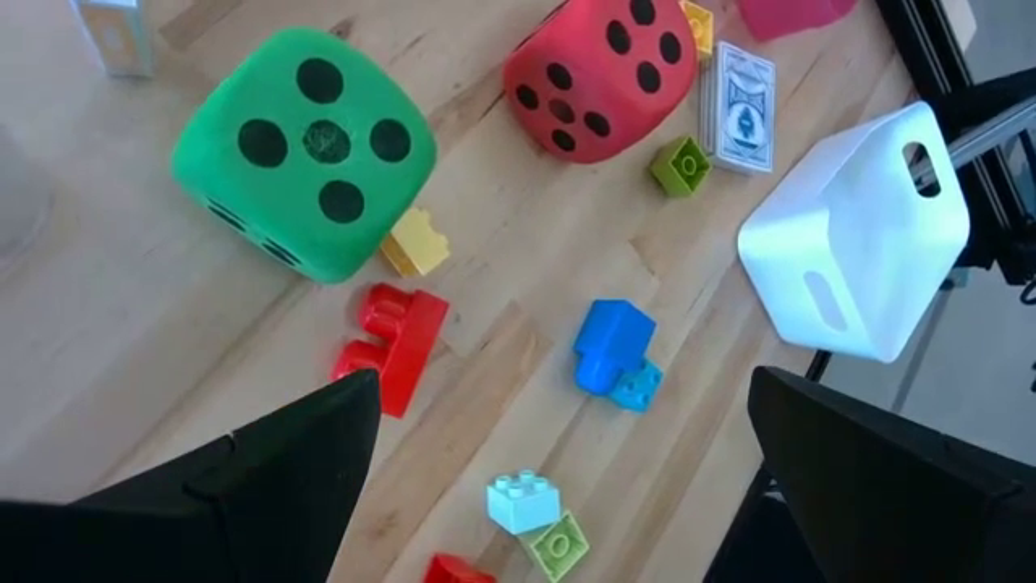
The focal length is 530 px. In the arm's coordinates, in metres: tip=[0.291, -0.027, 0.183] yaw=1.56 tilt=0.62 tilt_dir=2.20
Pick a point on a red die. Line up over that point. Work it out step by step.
Red die: pixel (602, 70)
Spot straight below the gripper: (367, 337)
Gap right in the image ≈ 0.102 m
Gap up in the image ≈ 0.135 m
Image right, in the arm's axes = (cos(yaw), sin(yaw)) = (cos(1.56), sin(1.56)) = (0.011, 1.000)
Image up, in the arm's axes = (-sin(yaw), cos(yaw)) = (-1.000, 0.011)
Move = gap right × image right + gap up × image up = 0.102 × (0.011, 1.000) + 0.135 × (-1.000, 0.011) = (-0.134, 0.103) m
New position = tip + move = (0.291, -0.027) + (-0.134, 0.103) = (0.157, 0.076) m
Length of the move = √((-0.134)² + 0.103²) = 0.169 m
Lined up before moving (within 0.02 m)? 0.169 ≥ 0.02, so no
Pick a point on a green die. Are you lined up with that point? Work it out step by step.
Green die: pixel (303, 156)
Spot straight below the gripper: (367, 337)
Gap right in the image ≈ -0.039 m
Gap up in the image ≈ 0.073 m
Image right, in the arm's axes = (cos(yaw), sin(yaw)) = (cos(1.56), sin(1.56)) = (0.011, 1.000)
Image up, in the arm's axes = (-sin(yaw), cos(yaw)) = (-1.000, 0.011)
Move = gap right × image right + gap up × image up = -0.039 × (0.011, 1.000) + 0.073 × (-1.000, 0.011) = (-0.073, -0.038) m
New position = tip + move = (0.291, -0.027) + (-0.073, -0.038) = (0.218, -0.065) m
Length of the move = √((-0.073)² + (-0.038)²) = 0.082 m
Lined up (within 0.02 m)? 0.082 ≥ 0.02, so no
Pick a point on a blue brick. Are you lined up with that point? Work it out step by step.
Blue brick: pixel (523, 496)
Spot straight below the gripper: (367, 337)
Gap right in the image ≈ 0.085 m
Gap up in the image ≈ -0.092 m
Image right, in the arm's axes = (cos(yaw), sin(yaw)) = (cos(1.56), sin(1.56)) = (0.011, 1.000)
Image up, in the arm's axes = (-sin(yaw), cos(yaw)) = (-1.000, 0.011)
Move = gap right × image right + gap up × image up = 0.085 × (0.011, 1.000) + (-0.092) × (-1.000, 0.011) = (0.093, 0.084) m
New position = tip + move = (0.291, -0.027) + (0.093, 0.084) = (0.384, 0.057) m
Length of the move = √(0.093² + 0.084²) = 0.125 m
Lined up (within 0.02 m)? 0.125 ≥ 0.02, so no
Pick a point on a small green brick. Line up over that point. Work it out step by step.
Small green brick: pixel (682, 167)
Spot straight below the gripper: (367, 337)
Gap right in the image ≈ 0.218 m
Gap up in the image ≈ 0.113 m
Image right, in the arm's axes = (cos(yaw), sin(yaw)) = (cos(1.56), sin(1.56)) = (0.011, 1.000)
Image up, in the arm's axes = (-sin(yaw), cos(yaw)) = (-1.000, 0.011)
Move = gap right × image right + gap up × image up = 0.218 × (0.011, 1.000) + 0.113 × (-1.000, 0.011) = (-0.111, 0.219) m
New position = tip + move = (0.291, -0.027) + (-0.111, 0.219) = (0.180, 0.192) m
Length of the move = √((-0.111)² + 0.219²) = 0.246 m
Lined up before moving (within 0.02 m)? 0.246 ≥ 0.02, so no
